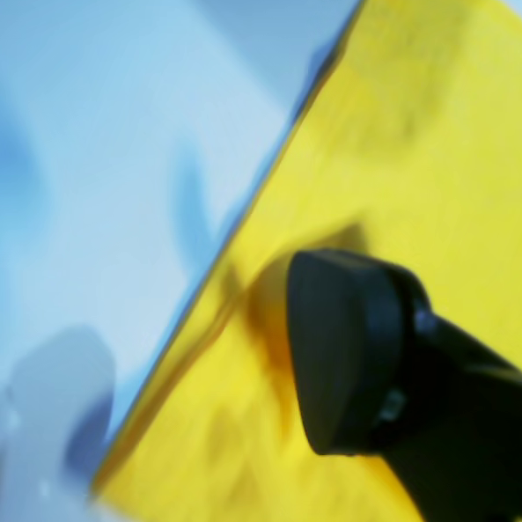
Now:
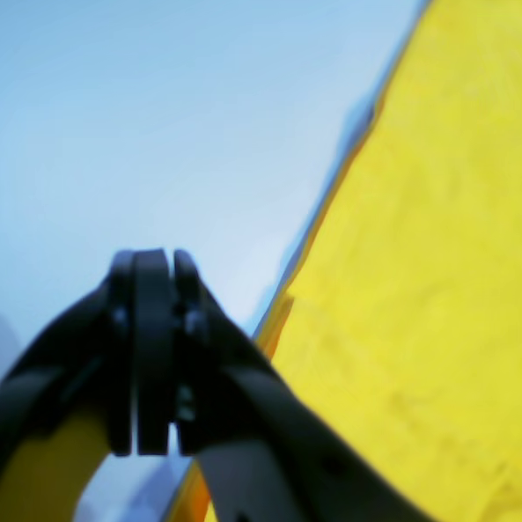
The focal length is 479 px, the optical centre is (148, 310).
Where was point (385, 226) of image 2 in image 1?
[256, 380]
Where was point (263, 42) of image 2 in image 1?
[124, 162]
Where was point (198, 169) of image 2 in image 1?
[24, 300]
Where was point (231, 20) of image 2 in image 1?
[89, 135]
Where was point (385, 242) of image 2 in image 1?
[255, 399]
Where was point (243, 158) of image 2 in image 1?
[85, 289]
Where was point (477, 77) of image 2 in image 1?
[364, 220]
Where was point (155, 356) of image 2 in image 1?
moved
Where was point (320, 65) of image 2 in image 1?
[189, 192]
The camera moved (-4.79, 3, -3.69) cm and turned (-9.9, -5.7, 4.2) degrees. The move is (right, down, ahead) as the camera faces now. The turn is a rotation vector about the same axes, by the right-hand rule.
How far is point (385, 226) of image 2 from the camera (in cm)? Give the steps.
Same point in image 1: (256, 380)
Lens distortion: small
With the camera's turn undone = (256, 380) rotated by (9.9, 5.7, -4.2) degrees = (308, 288)
Parallax in x = 308 − 385 = -77 px
Pixels from centre = 308 − 148 = 160 px
Depth = (focal length × move right − pixels from centre × move ahead) ÷ parallax = (479 × (-4.79) − 160 × (-3.69)) ÷ (-77) = (-2294.41 − (-590.4)) ÷ (-77) = -1704.01 ÷ (-77) = 22.1 cm
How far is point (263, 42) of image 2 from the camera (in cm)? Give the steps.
Same point in image 1: (124, 162)
Lens distortion: small
With the camera's turn undone = (124, 162) rotated by (9.9, 5.7, -4.2) degrees = (157, 66)
Parallax in x = 157 − 263 = -106 px
Pixels from centre = 157 − 148 = 9 px
Depth = (focal length × move right − pixels from centre × move ahead) ÷ parallax = (479 × (-4.79) − 9 × (-3.69)) ÷ (-106) = (-2294.41 − (-33.21)) ÷ (-106) = -2261.2 ÷ (-106) = 21.3 cm
